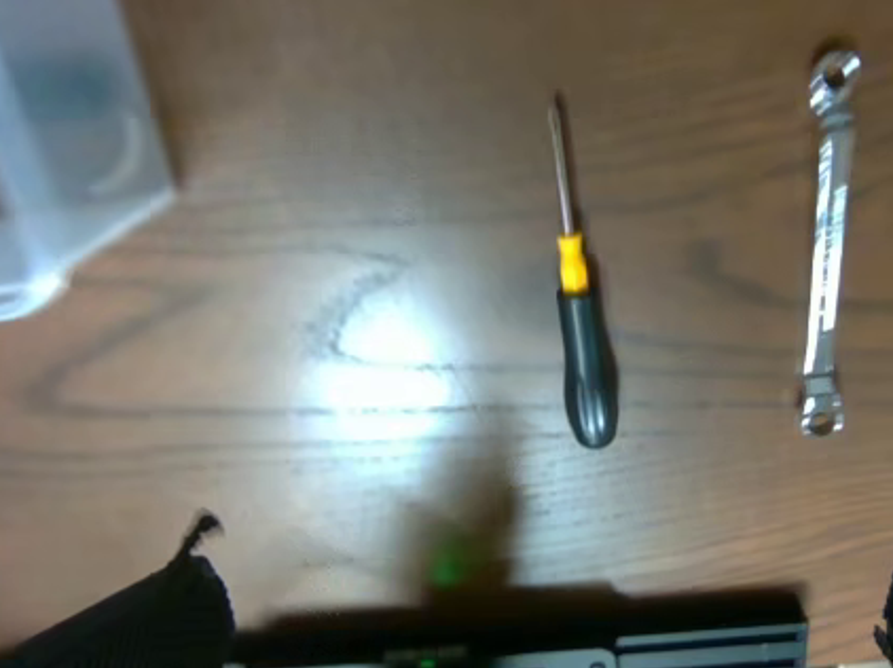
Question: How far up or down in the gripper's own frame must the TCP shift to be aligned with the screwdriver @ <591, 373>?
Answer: It's 56 mm down.

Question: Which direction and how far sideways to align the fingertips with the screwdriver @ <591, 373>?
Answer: I'd say 16 mm to the right.

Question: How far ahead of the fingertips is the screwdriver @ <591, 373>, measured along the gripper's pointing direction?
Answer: The screwdriver @ <591, 373>: 194 mm.

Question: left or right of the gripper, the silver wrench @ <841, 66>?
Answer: Right for the silver wrench @ <841, 66>.

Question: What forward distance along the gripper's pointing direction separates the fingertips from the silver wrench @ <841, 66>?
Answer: About 207 mm, forward only.

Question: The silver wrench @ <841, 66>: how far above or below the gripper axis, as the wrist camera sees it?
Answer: Looks like 65 mm up.

